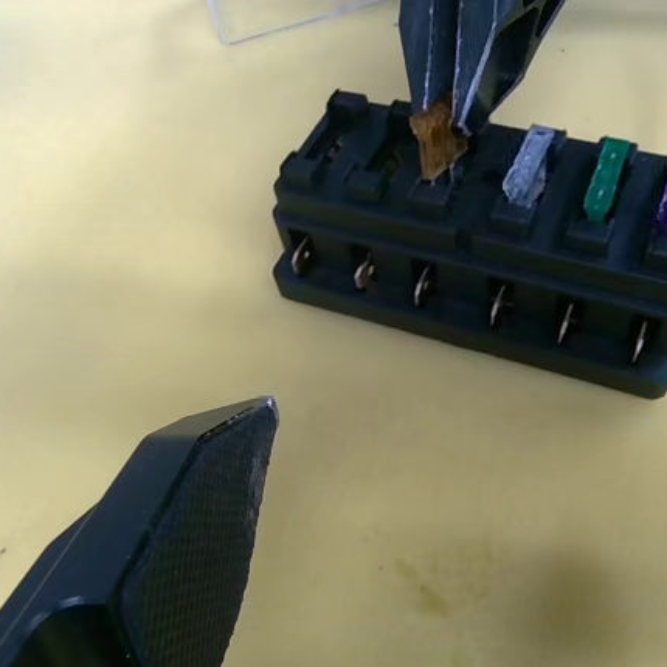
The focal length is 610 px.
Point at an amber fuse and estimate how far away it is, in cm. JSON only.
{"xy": [436, 140], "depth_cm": 12.1}
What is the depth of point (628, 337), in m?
0.12
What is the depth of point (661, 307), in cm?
11.6
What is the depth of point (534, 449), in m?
0.13
